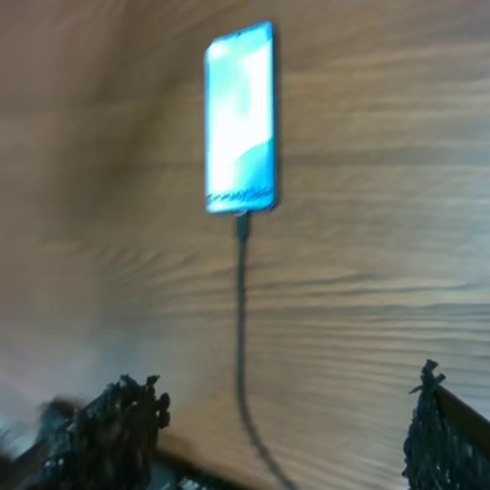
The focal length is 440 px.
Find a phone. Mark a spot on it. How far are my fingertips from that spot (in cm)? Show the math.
Where the fingertips would meet: at (287, 405), depth ≈ 9.5 cm
Phone: at (240, 53), depth ≈ 38.2 cm
Ahead = object depth − fingertip depth = 38.2 − 9.5 = 28.7 cm
Right of the fingertips ≈ -4.2 cm
Down from the fingertips ≈ -19.9 cm
Distance = √(ahead² + right² + down²) = √(28.7² + (-4.2)² + (-19.9)²) = 35.2 cm
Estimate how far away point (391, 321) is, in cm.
32.1
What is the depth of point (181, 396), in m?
0.437
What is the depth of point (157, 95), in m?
0.457
